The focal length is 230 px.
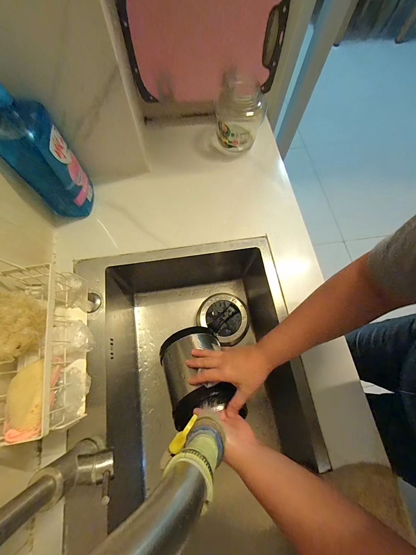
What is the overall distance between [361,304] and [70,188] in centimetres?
57.1

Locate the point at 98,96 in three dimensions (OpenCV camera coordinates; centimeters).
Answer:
(-20.8, -34.1, 42.9)

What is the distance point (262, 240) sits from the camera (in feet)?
1.766

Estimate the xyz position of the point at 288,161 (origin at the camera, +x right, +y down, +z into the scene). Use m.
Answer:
(0.411, -0.591, 1.156)

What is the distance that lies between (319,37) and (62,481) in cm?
96.4

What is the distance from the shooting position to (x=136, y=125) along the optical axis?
1.595 ft

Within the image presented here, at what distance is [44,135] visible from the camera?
1.281ft

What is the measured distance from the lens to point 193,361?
44.7 centimetres

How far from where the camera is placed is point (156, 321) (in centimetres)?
65.3

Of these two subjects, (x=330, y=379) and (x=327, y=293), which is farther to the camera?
(x=330, y=379)

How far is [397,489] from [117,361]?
0.600 m

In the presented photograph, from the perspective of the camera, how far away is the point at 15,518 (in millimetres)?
227

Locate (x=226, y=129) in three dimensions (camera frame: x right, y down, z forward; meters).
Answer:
(0.046, -0.356, 0.548)

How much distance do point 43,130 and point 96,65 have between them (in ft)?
0.463

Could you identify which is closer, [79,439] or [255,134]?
[79,439]

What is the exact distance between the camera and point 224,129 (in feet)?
1.812

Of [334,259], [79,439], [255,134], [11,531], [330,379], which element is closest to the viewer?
[11,531]

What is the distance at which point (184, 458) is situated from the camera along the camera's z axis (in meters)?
0.149

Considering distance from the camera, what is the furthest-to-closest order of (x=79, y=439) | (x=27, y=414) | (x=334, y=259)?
(x=334, y=259), (x=79, y=439), (x=27, y=414)

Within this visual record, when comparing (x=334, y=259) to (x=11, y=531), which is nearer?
(x=11, y=531)

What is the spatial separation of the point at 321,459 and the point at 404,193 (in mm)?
1283

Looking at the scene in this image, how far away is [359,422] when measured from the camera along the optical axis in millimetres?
420

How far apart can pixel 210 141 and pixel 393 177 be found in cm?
95.1
